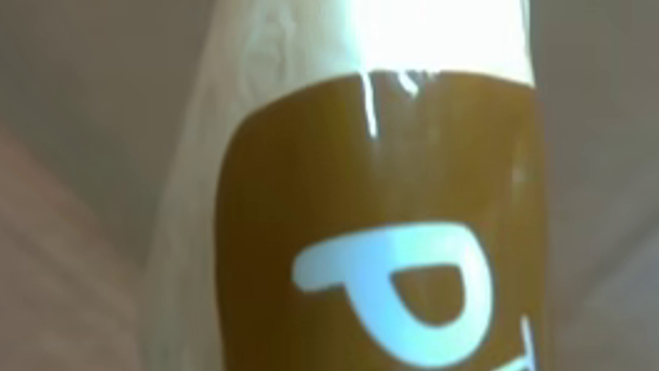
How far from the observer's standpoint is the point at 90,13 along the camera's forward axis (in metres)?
0.34

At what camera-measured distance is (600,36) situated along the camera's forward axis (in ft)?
0.76

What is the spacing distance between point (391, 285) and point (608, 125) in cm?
19.5

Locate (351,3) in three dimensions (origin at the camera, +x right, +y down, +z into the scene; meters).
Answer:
(0.002, -0.014, 0.062)

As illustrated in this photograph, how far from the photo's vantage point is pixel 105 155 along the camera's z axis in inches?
13.53

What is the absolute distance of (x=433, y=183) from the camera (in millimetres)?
59

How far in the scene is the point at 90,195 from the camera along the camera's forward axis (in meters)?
0.32

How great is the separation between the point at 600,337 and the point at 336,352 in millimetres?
212

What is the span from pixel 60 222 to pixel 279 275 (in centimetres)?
26.1

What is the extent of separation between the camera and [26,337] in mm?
259

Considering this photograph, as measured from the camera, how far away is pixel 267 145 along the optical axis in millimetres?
62

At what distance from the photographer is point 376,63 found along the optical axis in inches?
2.37

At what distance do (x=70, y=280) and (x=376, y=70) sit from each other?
9.71 inches

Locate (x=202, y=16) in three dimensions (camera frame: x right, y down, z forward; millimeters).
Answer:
(-46, -62, 306)

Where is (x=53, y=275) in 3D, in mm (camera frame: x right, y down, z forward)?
(-93, 31, 284)

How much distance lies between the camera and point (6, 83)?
34.8cm

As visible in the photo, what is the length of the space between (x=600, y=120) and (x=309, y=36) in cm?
19.2
